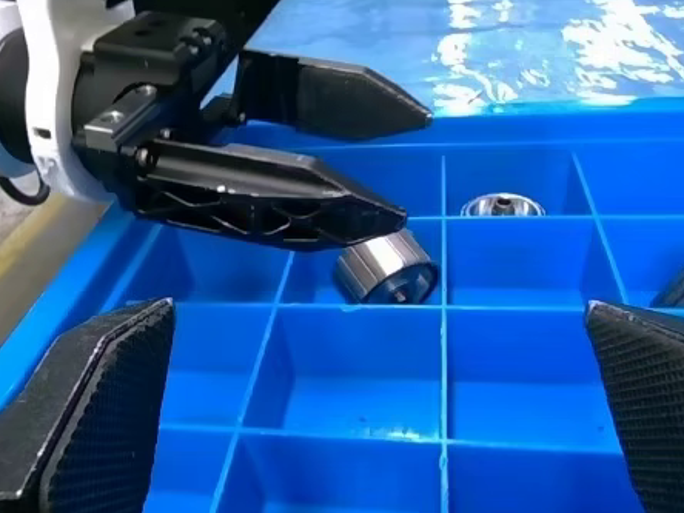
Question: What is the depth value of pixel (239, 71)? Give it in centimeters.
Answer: 22.0 centimeters.

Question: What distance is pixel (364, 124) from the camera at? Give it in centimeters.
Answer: 21.6 centimeters.

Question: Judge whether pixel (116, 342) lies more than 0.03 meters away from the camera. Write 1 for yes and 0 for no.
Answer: 1

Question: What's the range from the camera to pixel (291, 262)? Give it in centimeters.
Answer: 22.5 centimeters.

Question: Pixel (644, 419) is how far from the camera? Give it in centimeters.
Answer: 8.8 centimeters.

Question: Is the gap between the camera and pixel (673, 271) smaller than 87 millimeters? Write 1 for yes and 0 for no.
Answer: 0

